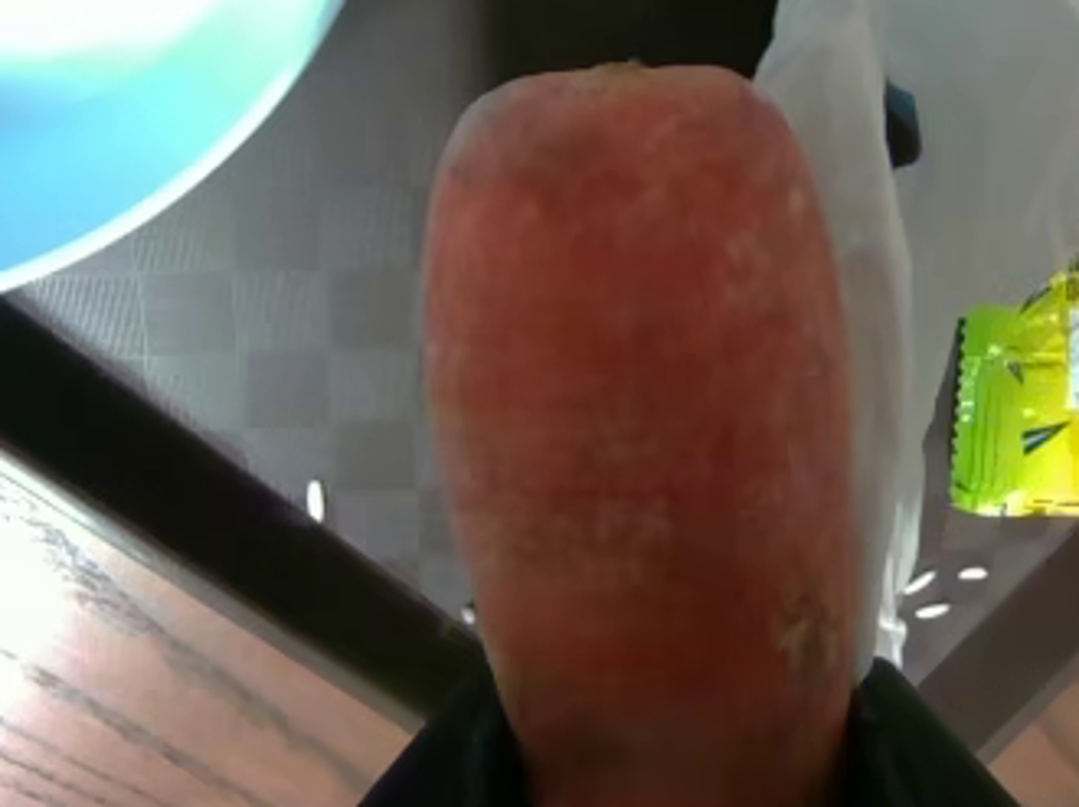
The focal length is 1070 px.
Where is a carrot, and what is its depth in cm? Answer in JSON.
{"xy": [632, 289], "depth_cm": 6.4}
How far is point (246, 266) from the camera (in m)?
0.153
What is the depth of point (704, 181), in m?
0.066
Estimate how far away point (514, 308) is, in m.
0.065
